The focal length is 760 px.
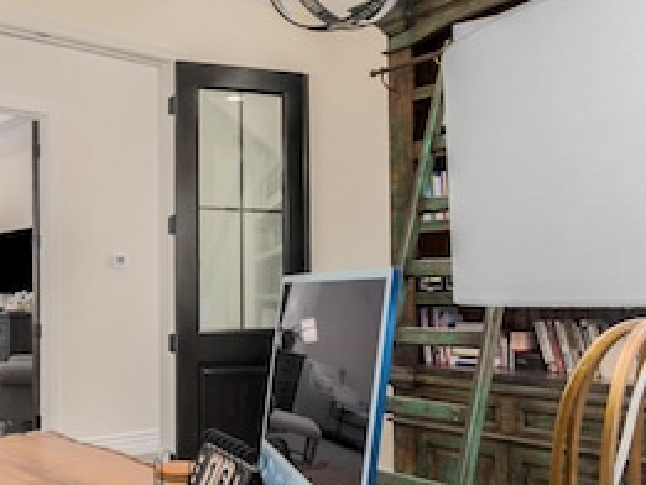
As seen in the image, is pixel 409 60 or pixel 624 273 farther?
pixel 409 60

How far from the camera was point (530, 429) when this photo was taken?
3026mm

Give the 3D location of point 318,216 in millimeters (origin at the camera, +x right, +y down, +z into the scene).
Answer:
(-53, -148, 4517)

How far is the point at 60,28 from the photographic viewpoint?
3.39 meters

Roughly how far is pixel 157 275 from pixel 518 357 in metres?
2.08

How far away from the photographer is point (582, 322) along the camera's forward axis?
3168 mm

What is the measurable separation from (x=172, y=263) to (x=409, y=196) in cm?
126

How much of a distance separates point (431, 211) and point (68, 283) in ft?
6.74

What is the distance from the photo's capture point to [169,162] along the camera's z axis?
3.90 metres

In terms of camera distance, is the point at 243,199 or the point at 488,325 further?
the point at 243,199

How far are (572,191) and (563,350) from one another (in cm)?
250

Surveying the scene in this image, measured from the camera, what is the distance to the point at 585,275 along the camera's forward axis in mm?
737

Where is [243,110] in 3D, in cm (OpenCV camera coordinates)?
(-45, -72, 421)

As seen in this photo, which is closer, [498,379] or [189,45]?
[498,379]

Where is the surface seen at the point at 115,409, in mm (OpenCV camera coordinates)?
(-1199, 965, 4224)

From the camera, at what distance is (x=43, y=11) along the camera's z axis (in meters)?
3.34

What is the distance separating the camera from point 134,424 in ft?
14.2

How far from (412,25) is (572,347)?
1.54 m

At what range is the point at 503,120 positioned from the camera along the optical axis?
0.80m

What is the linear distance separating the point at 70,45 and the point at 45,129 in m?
0.84

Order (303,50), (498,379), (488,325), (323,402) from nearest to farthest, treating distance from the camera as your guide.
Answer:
(323,402) → (488,325) → (498,379) → (303,50)

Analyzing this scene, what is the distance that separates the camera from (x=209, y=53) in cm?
409

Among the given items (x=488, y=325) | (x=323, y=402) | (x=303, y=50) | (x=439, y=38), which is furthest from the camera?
(x=303, y=50)
